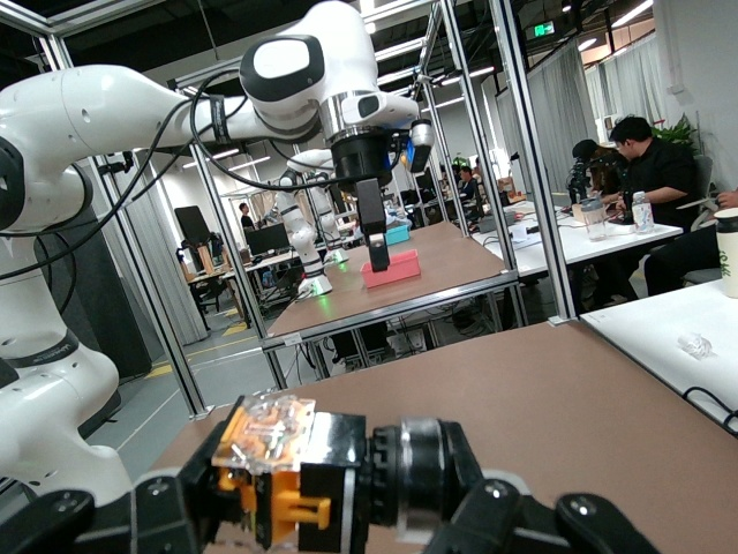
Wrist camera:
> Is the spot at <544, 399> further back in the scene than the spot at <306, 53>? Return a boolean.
True
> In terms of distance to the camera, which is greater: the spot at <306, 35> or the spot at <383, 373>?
The spot at <383, 373>.
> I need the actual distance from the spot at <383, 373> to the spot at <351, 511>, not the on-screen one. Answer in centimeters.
121.6 centimetres.
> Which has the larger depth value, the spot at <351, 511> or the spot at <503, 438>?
The spot at <503, 438>.
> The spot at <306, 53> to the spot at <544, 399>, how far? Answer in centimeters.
80.8 centimetres.
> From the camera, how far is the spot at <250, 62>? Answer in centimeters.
52.9 centimetres.
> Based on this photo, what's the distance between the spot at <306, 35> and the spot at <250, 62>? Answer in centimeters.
7.4 centimetres.
